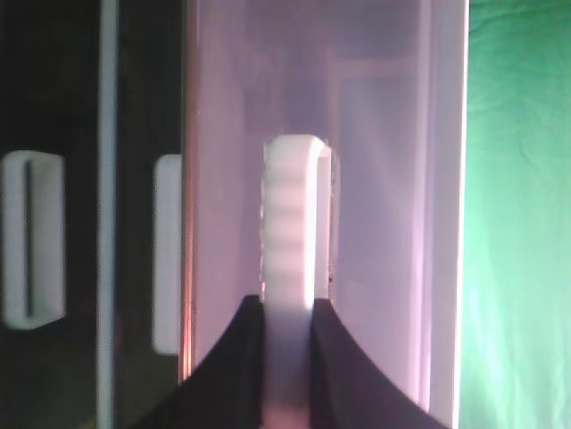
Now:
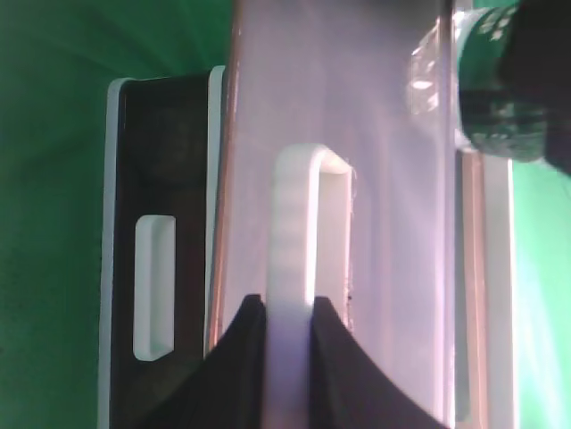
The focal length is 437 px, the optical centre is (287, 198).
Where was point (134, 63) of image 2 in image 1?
out of view
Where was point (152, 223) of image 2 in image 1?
[25, 162]
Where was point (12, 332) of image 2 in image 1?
out of view
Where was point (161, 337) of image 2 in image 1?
[45, 301]
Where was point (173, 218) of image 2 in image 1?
[59, 158]
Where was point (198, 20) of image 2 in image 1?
out of view
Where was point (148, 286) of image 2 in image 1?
[22, 239]
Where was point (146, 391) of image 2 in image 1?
[34, 365]
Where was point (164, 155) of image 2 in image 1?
[52, 80]
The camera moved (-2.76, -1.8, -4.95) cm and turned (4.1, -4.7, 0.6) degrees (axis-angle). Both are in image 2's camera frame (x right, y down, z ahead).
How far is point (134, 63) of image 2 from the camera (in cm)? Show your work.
Match in image 1: out of view, so can't triangulate
Estimated depth ~ 38.1 cm
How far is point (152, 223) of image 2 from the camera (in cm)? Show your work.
Match in image 1: (25, 162)
Lens distortion: small
Corrected for the turn = (25, 162) rotated by (-4.1, 4.7, -0.6) degrees = (72, 197)
Parallax in x = 72 - 152 = -80 px
Pixels from centre = 72 - 287 = -215 px
Depth = (focal length * move right - pixels from centre * move ahead) / parallax = (437 * (-2.76) - (-215) * (-4.95)) / (-80) = (-1206.12 - 1064.25) / (-80) = -2270.37 / (-80) = 28.4 cm
